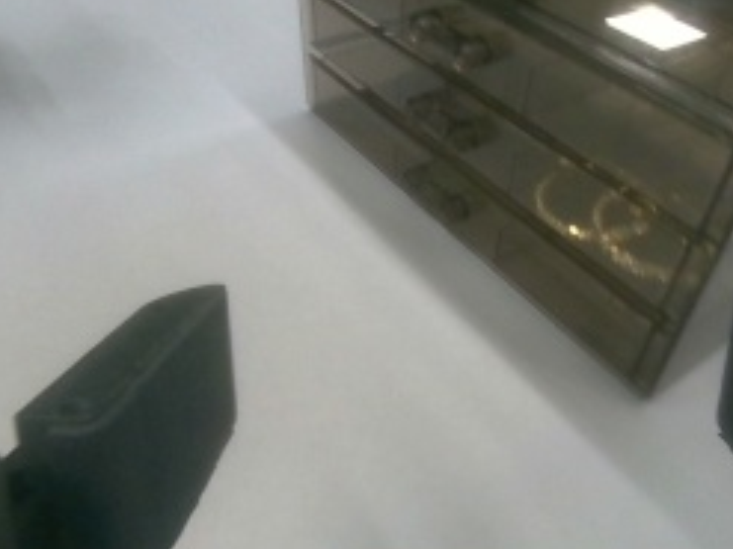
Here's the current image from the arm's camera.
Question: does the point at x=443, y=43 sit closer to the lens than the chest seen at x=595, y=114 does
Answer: nope

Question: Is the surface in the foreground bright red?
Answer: No, it's whitish.

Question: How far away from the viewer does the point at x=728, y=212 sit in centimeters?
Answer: 16.5cm

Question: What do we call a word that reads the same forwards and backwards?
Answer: A word that reads the same in both directions is called a palindrome.

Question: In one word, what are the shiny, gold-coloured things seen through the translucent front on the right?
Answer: Jewelry

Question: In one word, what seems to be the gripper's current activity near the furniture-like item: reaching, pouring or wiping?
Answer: Reaching

